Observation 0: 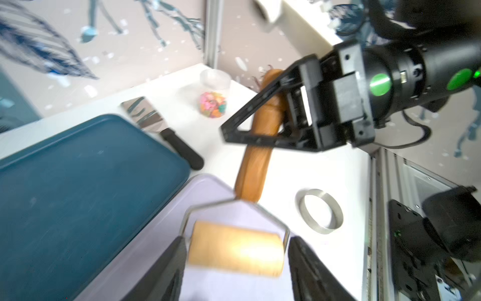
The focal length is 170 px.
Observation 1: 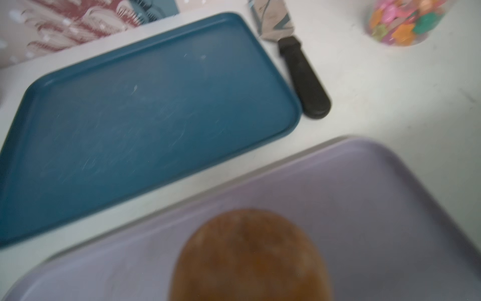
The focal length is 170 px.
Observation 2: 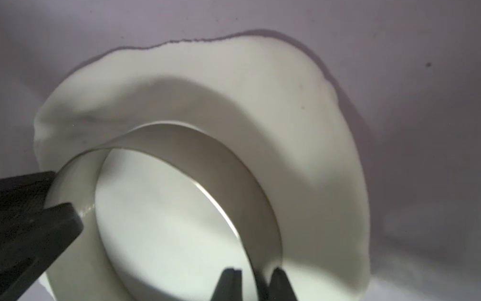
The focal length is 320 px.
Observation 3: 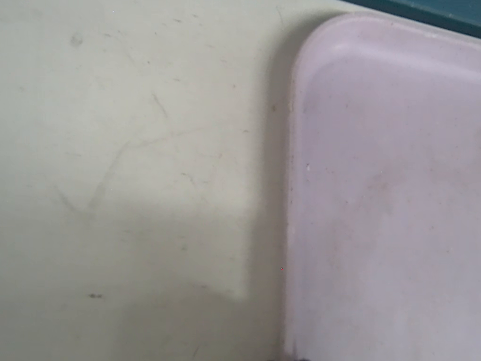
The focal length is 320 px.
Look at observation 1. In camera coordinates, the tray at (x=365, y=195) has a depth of 156 mm.
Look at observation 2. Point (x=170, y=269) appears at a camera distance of 136 mm.
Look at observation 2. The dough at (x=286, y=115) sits 100 mm from the camera.
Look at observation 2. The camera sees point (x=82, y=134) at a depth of 131 mm.
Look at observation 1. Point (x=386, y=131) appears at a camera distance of 184 mm.
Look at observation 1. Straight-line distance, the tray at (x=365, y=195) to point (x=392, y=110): 107 mm.
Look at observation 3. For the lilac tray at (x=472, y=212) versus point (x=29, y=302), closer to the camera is point (x=29, y=302).
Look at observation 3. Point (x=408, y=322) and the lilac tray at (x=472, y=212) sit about 48 mm from each other.
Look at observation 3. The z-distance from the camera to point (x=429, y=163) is 114 mm.
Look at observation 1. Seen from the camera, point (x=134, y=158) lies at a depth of 202 mm.
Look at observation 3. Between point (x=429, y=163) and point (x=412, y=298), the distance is 48 mm.
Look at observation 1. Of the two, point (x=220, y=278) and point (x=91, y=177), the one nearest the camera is point (x=220, y=278).
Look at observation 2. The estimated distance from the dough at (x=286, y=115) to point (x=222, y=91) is 22 mm.
